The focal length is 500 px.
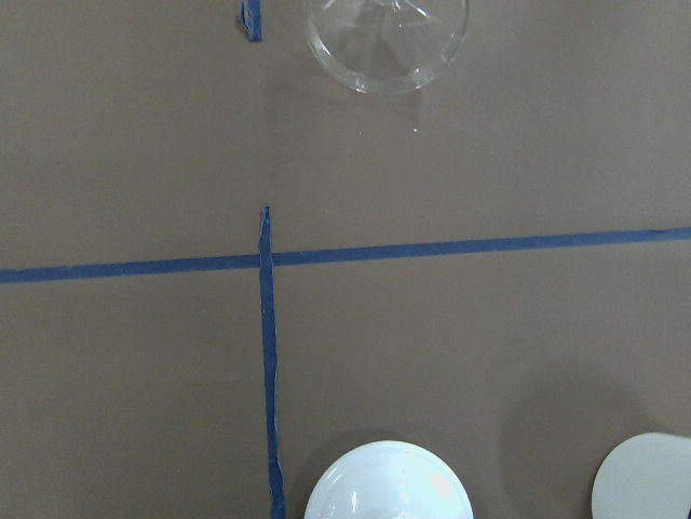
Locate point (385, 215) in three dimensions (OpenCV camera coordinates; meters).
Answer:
(0.029, -0.033, 0.362)

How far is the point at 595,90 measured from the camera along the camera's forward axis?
0.398 m

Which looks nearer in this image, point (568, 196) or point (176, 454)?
point (176, 454)

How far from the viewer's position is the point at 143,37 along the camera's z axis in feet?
1.239

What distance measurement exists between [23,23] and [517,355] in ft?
1.433

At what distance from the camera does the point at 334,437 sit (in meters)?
0.329

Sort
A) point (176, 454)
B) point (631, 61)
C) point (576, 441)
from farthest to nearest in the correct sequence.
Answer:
point (631, 61) > point (576, 441) > point (176, 454)

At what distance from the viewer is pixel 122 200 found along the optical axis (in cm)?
35.0

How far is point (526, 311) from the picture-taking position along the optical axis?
14.01 inches

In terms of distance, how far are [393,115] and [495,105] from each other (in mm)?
80

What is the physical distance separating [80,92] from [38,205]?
0.089 metres

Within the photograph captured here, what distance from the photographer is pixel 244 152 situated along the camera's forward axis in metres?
0.364

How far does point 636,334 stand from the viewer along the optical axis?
1.179 feet

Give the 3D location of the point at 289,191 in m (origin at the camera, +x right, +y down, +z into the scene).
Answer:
(-0.040, -0.050, 0.360)

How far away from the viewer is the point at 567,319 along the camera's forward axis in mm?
357

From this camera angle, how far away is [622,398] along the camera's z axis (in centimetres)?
34.9

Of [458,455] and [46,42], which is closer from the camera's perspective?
[458,455]

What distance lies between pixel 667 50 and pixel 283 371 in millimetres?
402

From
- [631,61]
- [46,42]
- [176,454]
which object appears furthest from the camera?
[631,61]

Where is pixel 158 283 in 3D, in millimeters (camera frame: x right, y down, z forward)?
(-127, 15, 341)

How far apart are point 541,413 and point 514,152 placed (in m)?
0.190

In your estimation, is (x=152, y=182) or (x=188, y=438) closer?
(x=188, y=438)

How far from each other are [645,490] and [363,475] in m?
0.184
